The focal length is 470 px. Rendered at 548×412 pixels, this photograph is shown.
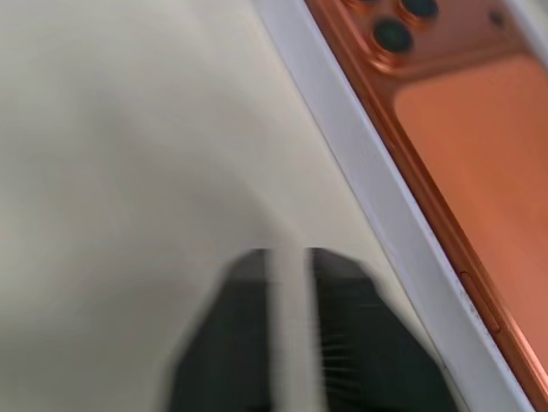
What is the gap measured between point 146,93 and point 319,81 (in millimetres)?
53

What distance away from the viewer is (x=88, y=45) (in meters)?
0.14

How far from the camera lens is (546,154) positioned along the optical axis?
0.15 m

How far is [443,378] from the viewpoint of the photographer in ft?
0.21

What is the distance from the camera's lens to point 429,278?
13.0 centimetres

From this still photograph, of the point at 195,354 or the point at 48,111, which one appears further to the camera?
the point at 48,111

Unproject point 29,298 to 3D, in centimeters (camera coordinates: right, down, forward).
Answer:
(-5.7, 2.2, 10.5)

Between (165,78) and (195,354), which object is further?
(165,78)

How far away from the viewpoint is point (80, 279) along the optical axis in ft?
0.36

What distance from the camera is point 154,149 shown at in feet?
0.43

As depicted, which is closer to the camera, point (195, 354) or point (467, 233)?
point (195, 354)

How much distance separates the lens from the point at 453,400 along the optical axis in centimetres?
6.2

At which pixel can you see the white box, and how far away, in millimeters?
(406, 248), 135 millimeters

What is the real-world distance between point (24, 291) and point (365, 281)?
79 mm

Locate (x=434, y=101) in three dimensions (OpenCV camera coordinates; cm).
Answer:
(4.7, -3.1, 14.1)

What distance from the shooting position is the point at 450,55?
0.15 meters

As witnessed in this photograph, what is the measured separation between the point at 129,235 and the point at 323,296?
0.06 metres
